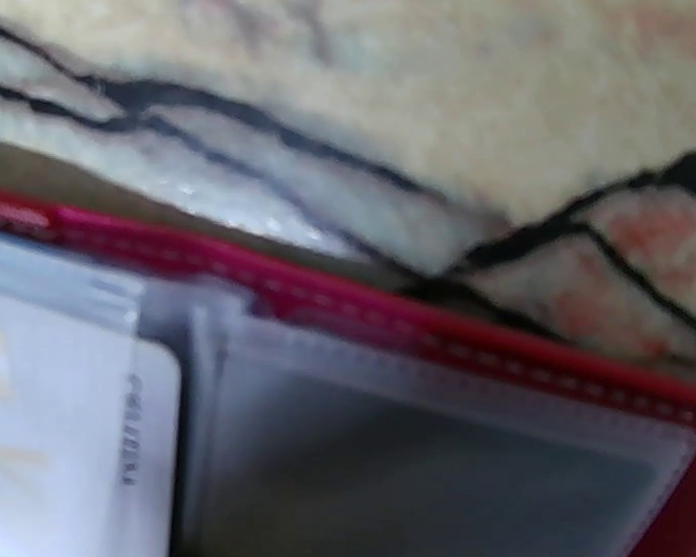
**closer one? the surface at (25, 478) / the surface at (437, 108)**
The surface at (437, 108).

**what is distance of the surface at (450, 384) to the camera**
69 mm.

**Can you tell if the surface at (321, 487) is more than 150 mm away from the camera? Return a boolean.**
False

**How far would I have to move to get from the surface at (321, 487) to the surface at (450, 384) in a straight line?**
21 mm.

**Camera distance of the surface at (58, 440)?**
83 mm.

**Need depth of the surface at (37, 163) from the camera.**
76 mm.

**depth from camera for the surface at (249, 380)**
74 mm.

